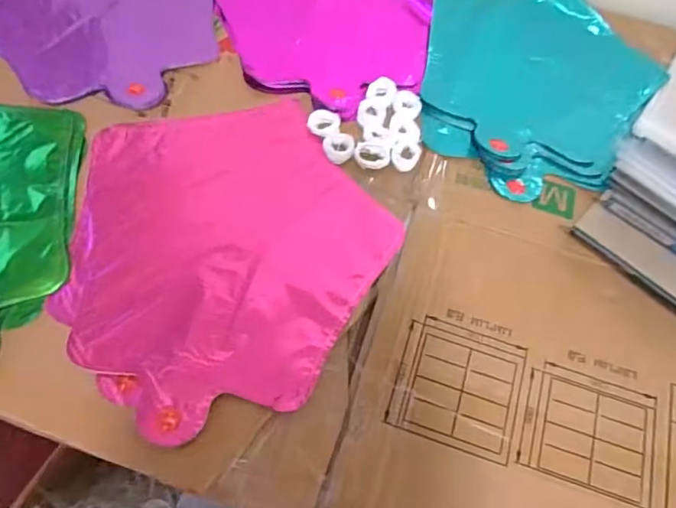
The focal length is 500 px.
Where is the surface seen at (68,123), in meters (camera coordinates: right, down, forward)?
(-0.229, -0.111, 0.423)

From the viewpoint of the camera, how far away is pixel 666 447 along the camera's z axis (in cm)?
32.5

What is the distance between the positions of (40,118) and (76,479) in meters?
0.60

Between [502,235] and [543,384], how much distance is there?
0.12m

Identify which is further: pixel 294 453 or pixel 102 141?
pixel 102 141

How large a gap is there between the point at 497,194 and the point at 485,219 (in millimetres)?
28

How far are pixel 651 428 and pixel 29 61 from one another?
0.58m

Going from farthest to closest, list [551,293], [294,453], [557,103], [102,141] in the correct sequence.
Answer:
[557,103] → [102,141] → [551,293] → [294,453]

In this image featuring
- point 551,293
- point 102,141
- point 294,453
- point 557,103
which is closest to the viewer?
point 294,453

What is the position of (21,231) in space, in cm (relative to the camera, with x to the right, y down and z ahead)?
(-23.7, -1.7, 37.4)

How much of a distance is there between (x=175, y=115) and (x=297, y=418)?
0.28m

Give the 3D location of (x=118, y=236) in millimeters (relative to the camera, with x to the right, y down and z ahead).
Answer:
(-167, -13, 379)

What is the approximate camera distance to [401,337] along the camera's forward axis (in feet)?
1.15

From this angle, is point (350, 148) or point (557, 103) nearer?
point (350, 148)

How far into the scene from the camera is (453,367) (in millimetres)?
343

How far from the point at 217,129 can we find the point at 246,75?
0.218 ft

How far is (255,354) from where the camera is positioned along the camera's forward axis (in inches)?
13.22

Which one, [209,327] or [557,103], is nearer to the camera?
[209,327]

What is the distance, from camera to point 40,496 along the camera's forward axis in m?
0.73

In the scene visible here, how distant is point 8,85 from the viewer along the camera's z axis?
441 millimetres

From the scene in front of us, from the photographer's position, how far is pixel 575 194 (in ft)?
1.36

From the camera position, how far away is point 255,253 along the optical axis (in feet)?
1.23

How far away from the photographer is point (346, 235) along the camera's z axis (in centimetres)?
37.8
